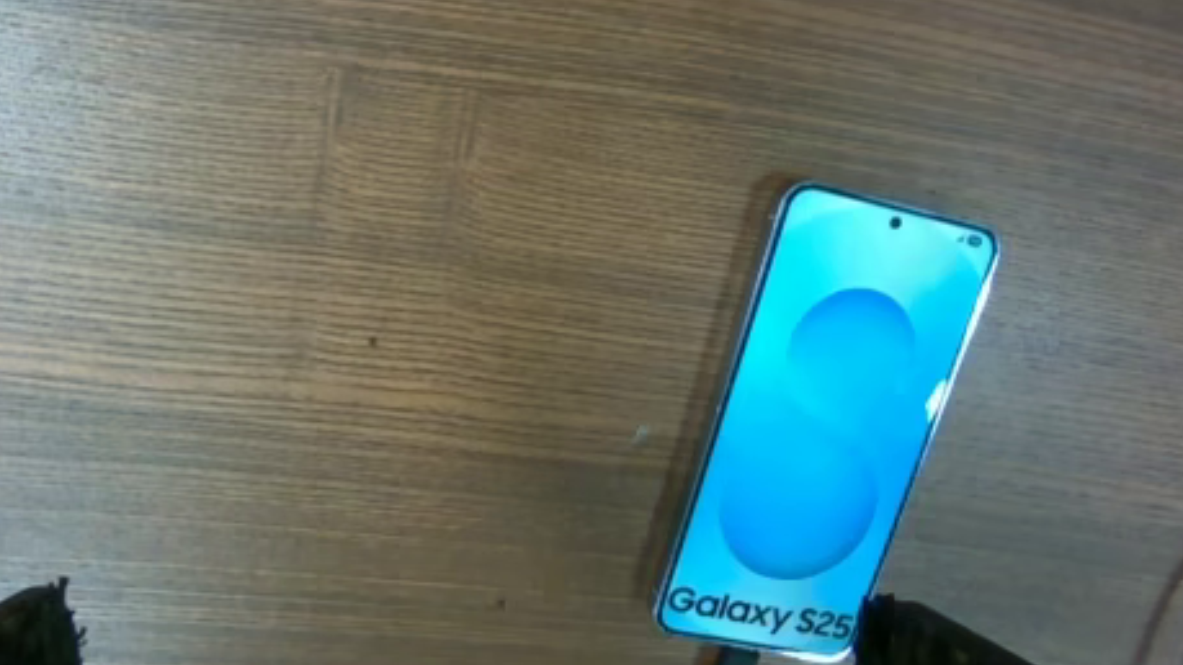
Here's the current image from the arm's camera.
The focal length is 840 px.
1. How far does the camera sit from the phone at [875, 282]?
24.4 centimetres
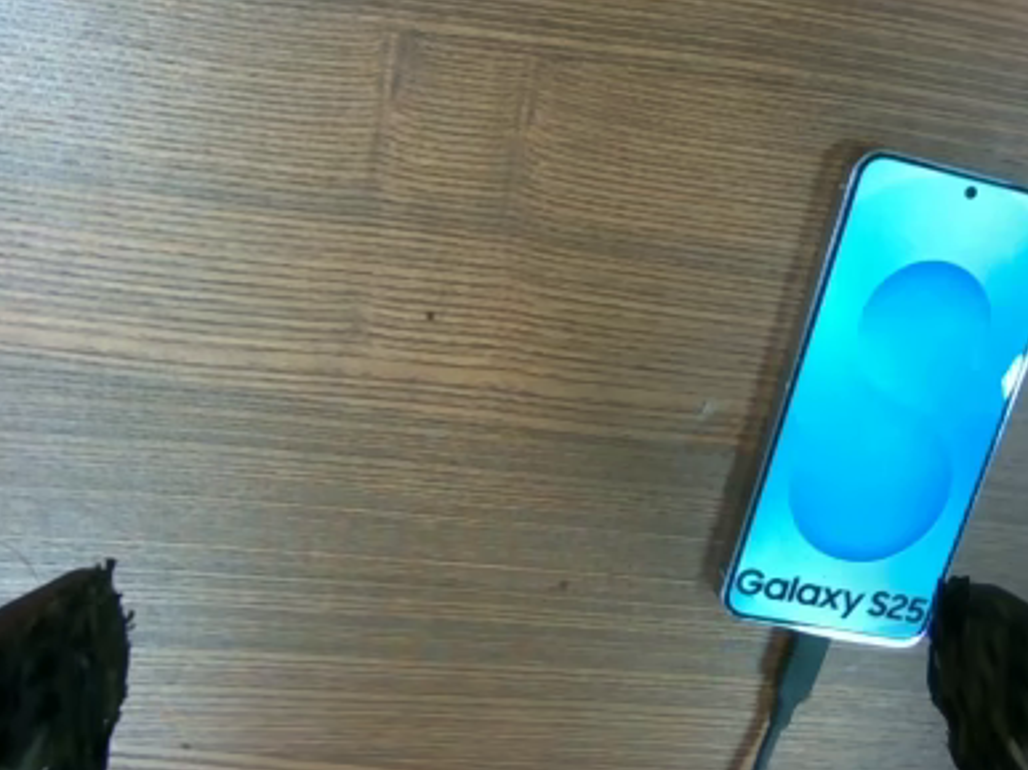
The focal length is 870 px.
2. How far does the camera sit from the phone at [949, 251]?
24.4 centimetres
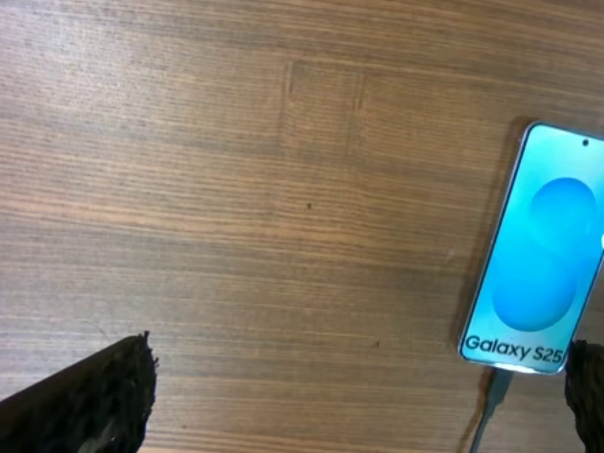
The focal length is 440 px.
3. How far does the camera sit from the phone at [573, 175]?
24.4 centimetres
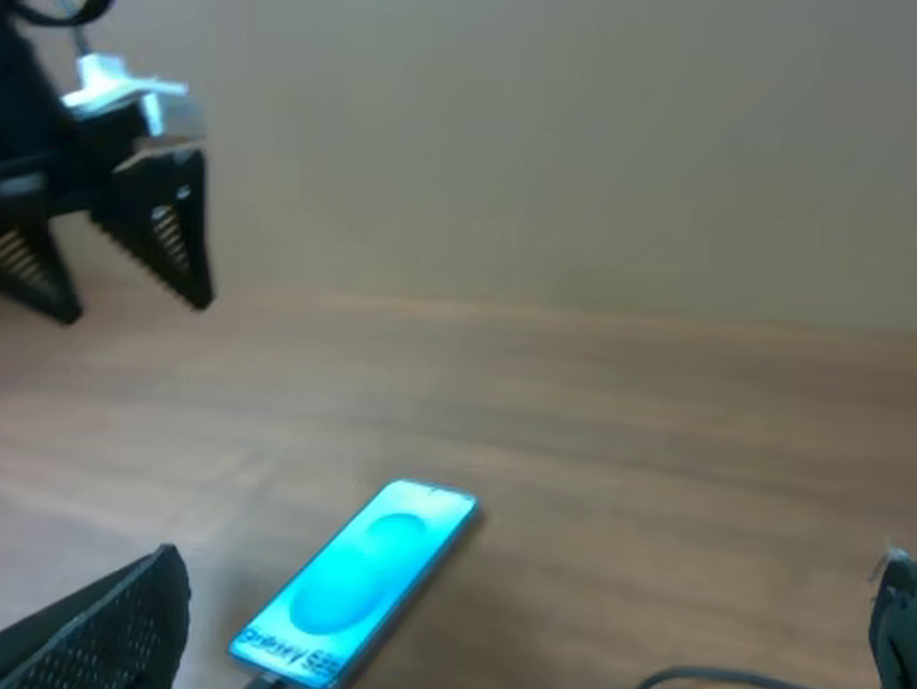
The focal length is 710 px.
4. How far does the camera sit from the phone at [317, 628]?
35.6 centimetres
